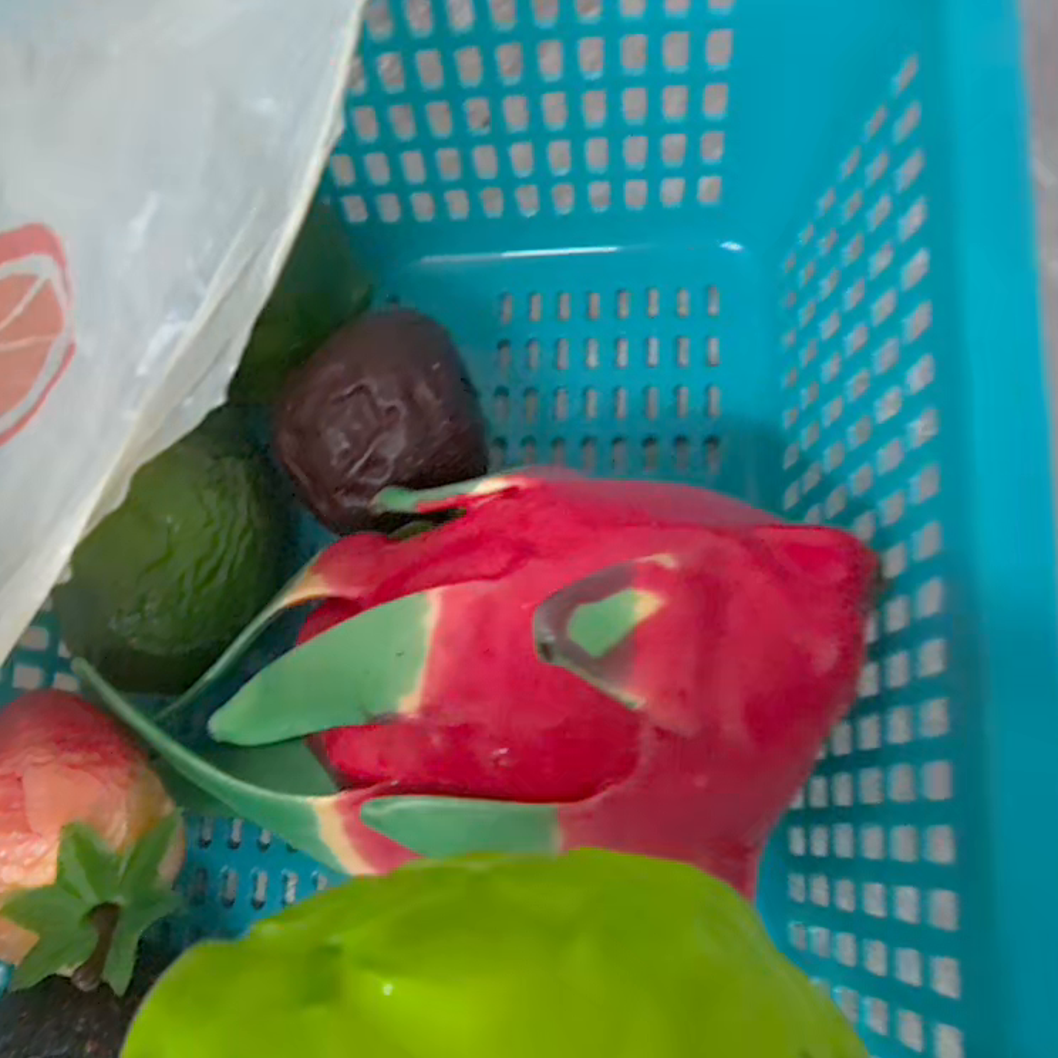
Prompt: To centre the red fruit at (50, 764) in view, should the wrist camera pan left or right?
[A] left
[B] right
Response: [A] left

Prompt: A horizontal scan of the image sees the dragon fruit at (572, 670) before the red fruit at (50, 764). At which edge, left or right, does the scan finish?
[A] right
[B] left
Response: [B] left

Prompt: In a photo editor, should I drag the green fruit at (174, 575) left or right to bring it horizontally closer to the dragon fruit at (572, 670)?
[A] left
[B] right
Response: [B] right

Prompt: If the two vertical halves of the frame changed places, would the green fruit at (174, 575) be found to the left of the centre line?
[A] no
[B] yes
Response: [A] no

